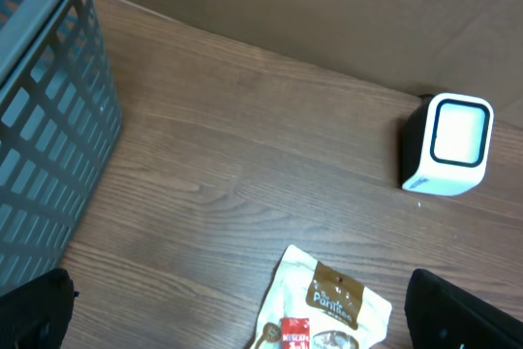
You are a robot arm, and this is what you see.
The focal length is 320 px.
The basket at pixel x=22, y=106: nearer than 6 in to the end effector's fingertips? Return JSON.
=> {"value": false}
